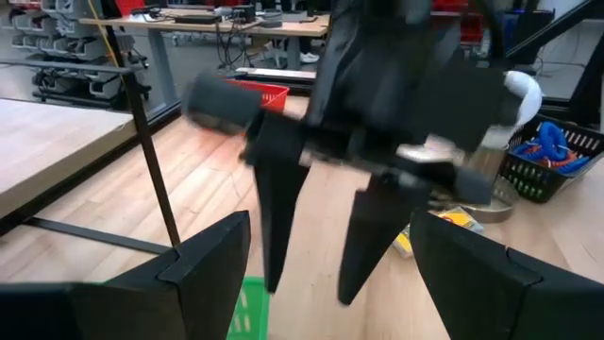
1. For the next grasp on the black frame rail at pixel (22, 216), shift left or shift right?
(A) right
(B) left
B
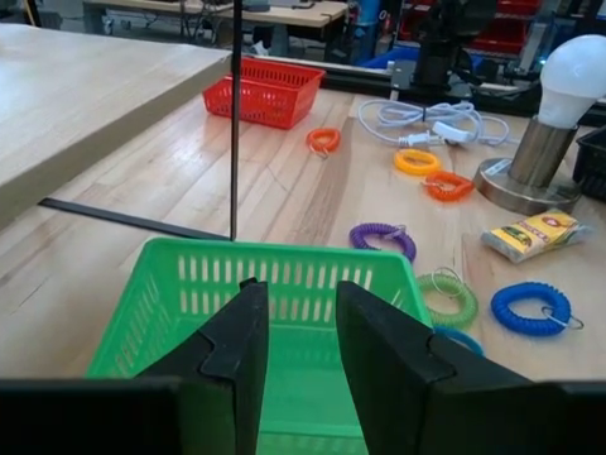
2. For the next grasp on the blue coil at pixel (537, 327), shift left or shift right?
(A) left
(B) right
B
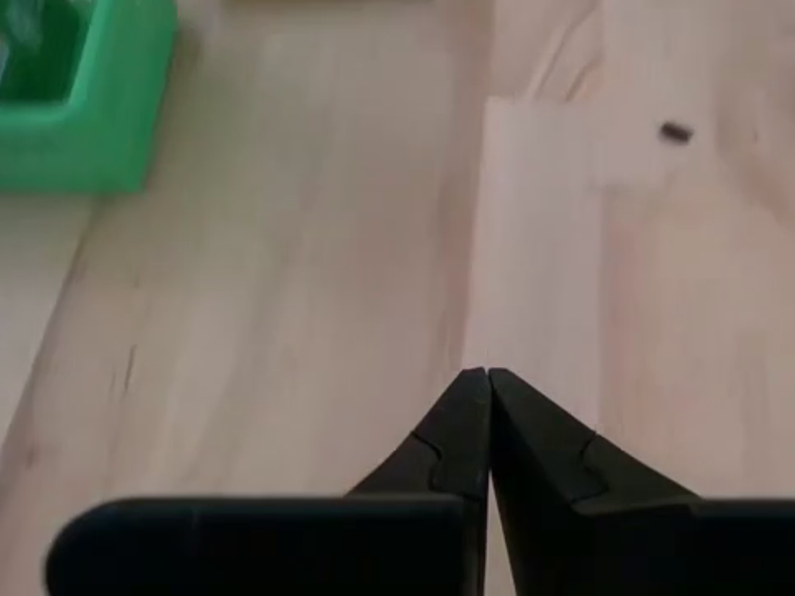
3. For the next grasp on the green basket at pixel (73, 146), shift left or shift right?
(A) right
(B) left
B
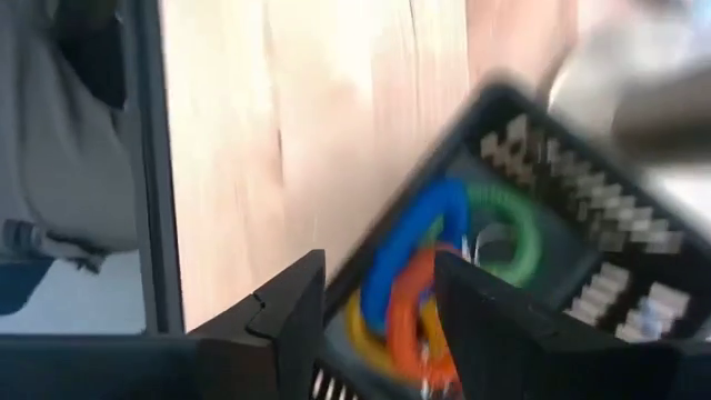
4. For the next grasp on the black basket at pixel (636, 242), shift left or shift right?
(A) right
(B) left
A
